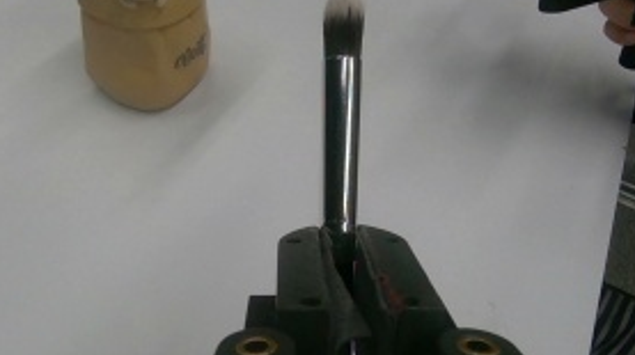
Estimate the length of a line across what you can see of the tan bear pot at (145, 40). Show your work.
Actual span ≈ 7.8 cm
Edge pixels: (83, 40), (209, 40)
Span in pixels = 209 - 83 = 126 px
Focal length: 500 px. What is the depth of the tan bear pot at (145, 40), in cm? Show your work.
Depth = focal length * actual span / span in pixels = 500 * 7.8 / 126 = 31.0 cm
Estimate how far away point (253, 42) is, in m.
0.39
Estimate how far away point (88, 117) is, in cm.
32.4
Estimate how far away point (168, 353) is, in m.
0.24
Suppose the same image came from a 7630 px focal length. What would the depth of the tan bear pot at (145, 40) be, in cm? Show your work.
Depth = focal length * actual span / span in pixels = 7630 * 7.8 / 126 = 472.3 cm
